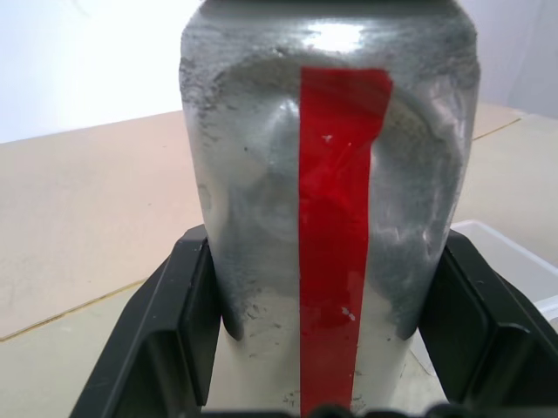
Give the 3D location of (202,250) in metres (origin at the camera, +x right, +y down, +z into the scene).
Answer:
(-0.017, 0.009, 0.076)

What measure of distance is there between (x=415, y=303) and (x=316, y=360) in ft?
0.080

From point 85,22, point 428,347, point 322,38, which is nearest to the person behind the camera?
point 322,38

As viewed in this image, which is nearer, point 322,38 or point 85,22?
point 322,38

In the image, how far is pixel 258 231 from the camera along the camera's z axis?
0.061m

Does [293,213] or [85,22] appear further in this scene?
[85,22]

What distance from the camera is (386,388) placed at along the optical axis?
0.087 m

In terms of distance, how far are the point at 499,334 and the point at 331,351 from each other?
0.031 metres

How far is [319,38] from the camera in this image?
5.5 centimetres

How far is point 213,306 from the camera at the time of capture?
78mm

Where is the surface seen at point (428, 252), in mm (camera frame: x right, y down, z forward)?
(28, 8, 65)

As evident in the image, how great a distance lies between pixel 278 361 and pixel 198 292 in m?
0.025

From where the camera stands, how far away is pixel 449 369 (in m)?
0.072

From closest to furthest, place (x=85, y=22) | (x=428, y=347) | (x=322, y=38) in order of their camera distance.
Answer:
(x=322, y=38) → (x=428, y=347) → (x=85, y=22)

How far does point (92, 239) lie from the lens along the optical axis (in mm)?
315

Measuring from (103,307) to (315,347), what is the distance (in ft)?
0.738

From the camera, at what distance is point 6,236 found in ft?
1.042

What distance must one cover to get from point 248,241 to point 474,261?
4.7cm

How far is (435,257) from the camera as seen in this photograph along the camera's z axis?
2.68 inches

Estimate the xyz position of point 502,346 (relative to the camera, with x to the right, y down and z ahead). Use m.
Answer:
(0.040, 0.024, 0.061)

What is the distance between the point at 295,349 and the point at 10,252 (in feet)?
1.081

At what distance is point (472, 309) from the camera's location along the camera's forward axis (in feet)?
0.209
